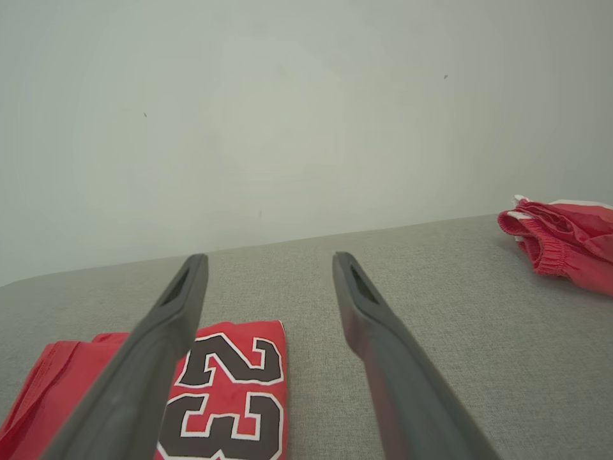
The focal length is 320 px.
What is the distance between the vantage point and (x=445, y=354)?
0.25 m

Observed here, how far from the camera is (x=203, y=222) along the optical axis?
0.71 meters

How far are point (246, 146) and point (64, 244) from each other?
539 mm

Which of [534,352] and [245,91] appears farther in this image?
[245,91]

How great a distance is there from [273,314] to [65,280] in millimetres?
425

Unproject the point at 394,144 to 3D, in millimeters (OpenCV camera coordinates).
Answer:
(171, -167, 643)

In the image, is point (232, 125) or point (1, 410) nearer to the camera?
point (1, 410)

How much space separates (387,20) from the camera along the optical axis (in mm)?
571

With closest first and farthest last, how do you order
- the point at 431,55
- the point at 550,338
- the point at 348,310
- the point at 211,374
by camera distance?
the point at 348,310 < the point at 211,374 < the point at 550,338 < the point at 431,55

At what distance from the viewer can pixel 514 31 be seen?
1.887 feet

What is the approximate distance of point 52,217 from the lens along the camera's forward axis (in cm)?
71.1

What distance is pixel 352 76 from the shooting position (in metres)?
0.60

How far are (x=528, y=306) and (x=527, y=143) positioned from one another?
475 millimetres

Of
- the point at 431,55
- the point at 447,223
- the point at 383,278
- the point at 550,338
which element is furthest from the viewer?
the point at 431,55

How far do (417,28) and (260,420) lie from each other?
2.127 ft

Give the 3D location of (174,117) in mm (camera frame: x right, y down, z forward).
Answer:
(-272, -230, 631)

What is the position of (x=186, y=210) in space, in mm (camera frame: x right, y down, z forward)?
(-277, -45, 698)

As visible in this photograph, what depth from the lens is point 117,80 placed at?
0.61 metres

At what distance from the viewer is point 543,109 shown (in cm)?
61.7

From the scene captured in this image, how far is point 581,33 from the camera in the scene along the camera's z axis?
22.51 inches

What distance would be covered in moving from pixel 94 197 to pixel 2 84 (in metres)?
0.29

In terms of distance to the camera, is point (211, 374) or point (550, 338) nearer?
point (211, 374)

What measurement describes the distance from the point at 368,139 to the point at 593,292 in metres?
0.44
